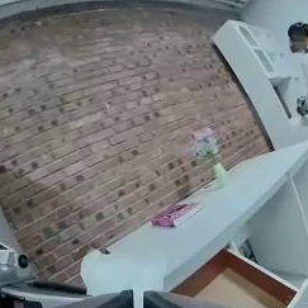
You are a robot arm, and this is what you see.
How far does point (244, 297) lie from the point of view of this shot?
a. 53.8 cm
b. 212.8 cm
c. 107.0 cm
a
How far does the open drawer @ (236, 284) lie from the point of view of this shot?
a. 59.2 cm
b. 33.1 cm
a
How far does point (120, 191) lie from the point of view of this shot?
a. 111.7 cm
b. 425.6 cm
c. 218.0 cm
a
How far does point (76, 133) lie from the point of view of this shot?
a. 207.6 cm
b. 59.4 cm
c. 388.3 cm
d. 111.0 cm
d
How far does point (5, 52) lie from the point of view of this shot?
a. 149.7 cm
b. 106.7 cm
b
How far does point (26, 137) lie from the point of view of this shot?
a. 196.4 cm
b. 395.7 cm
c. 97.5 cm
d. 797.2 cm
c
